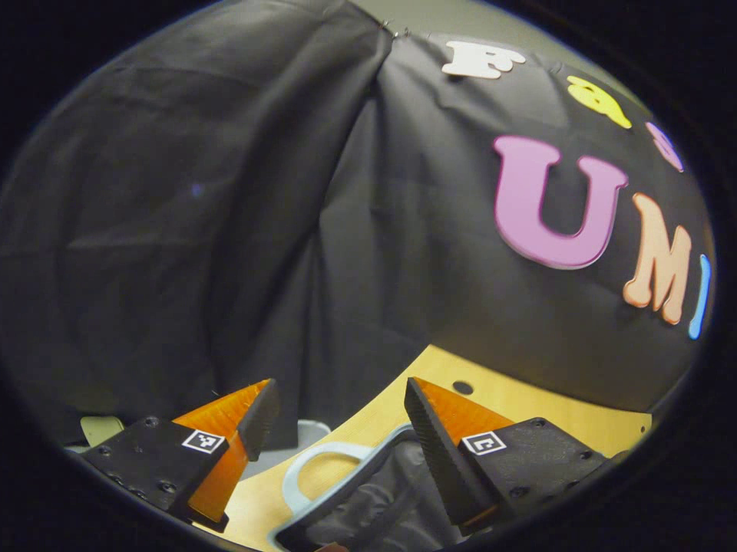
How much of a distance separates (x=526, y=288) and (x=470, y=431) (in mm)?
501

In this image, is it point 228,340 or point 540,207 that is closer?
point 540,207

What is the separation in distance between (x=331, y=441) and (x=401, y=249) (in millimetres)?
494

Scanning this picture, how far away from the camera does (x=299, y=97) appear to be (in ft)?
1.279

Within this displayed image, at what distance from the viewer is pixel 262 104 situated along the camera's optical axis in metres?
0.342

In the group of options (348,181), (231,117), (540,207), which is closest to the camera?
(231,117)

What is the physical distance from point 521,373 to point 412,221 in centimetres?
52.0

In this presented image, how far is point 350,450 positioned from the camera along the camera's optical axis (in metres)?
0.238

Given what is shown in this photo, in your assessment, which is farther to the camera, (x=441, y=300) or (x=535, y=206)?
(x=441, y=300)

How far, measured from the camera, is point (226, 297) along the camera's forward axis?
1.528 feet

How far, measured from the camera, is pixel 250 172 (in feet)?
1.304

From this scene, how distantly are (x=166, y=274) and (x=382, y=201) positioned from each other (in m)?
0.521

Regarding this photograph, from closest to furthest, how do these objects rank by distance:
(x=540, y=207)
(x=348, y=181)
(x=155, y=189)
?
(x=155, y=189), (x=540, y=207), (x=348, y=181)

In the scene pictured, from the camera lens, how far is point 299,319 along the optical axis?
2.001 feet

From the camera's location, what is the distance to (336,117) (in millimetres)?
485

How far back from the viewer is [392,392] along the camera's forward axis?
0.392 m

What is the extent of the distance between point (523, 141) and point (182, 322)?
0.863 metres

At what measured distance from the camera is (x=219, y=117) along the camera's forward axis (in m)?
0.297

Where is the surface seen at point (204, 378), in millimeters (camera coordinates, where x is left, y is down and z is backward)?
(410, 297, -471)

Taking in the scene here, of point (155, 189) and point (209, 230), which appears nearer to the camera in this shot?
point (155, 189)

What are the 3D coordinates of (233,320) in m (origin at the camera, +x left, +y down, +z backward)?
(0.310, 0.116, -0.499)

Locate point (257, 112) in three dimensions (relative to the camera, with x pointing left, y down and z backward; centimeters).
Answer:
(20.7, -37.1, -34.5)

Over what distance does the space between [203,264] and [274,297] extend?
0.666 ft
